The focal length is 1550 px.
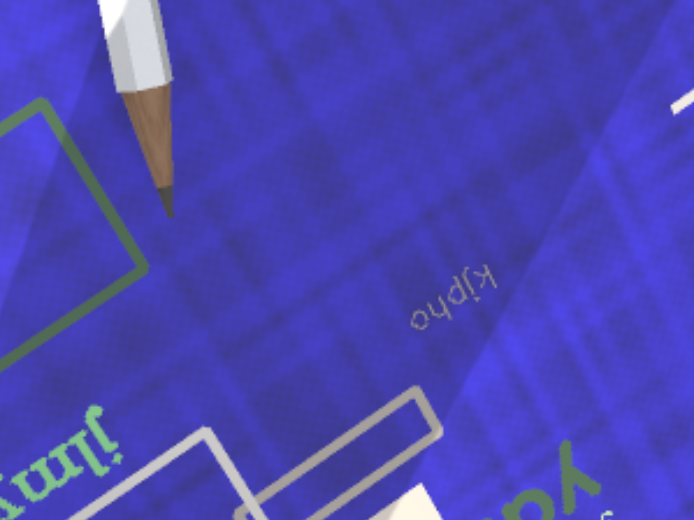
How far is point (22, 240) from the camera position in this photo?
9.19 inches

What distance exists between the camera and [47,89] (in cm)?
23.1

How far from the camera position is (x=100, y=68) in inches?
9.19

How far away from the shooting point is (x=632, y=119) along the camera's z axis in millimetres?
270

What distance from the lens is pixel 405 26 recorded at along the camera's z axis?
251 mm

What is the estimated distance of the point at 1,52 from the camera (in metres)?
0.227
